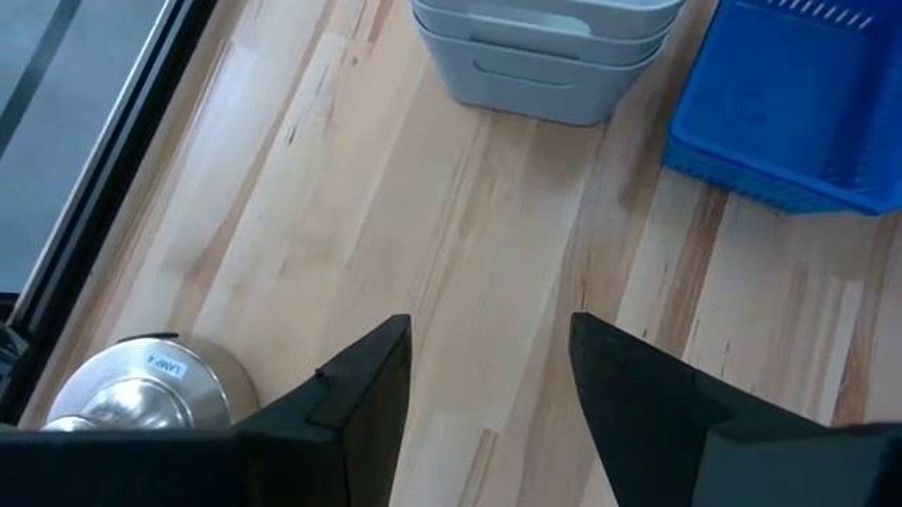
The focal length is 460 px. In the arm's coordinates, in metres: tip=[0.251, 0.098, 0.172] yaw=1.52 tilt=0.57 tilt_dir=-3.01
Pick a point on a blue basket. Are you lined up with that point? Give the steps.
Blue basket: pixel (784, 133)
Spot straight below the gripper: (505, 347)
Error right in the image ≈ 0.183 m
Error up in the image ≈ 0.135 m
Image right, in the arm's axes = (cos(yaw), sin(yaw)) = (cos(1.52), sin(1.52)) = (0.051, 0.999)
Image up, in the arm's axes = (-sin(yaw), cos(yaw)) = (-0.999, 0.051)
Move = error right * image right + error up * image up = 0.183 * (0.051, 0.999) + 0.135 * (-0.999, 0.051) = (-0.126, 0.190) m
Target = tip + move = (0.251, 0.098) + (-0.126, 0.190) = (0.125, 0.288) m
Distance to move = sqrt((-0.126)^2 + 0.190^2) = 0.228 m
Lined up (within 0.02 m)? 0.228 >= 0.02, so no
